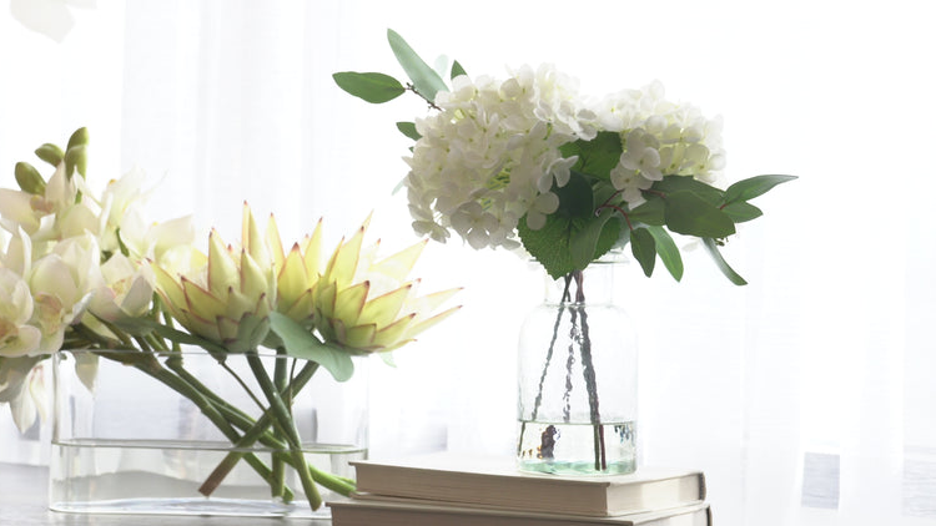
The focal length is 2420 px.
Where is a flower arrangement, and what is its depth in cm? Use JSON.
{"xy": [135, 309], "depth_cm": 179.7}
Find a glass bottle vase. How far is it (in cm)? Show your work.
Location: (578, 379)
Edge pixels: (575, 474), (580, 271)
Size in pixels = sqrt((580 - 575)**2 + (474 - 271)**2) = 203 px
Actual size ~ 14.3 cm
Depth = focal length * actual size / size in pixels = 2420 * 14.3 / 203 = 170.5 cm
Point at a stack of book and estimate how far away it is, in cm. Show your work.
Location: (521, 510)
Edge pixels: (332, 504), (710, 516)
Size in pixels = sqrt((710 - 332)**2 + (516 - 504)**2) = 378 px
Actual size ~ 25.8 cm
Depth = focal length * actual size / size in pixels = 2420 * 25.8 / 378 = 165.2 cm
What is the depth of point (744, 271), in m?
2.200
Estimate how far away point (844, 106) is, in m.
2.165
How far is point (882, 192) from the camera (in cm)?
214.5
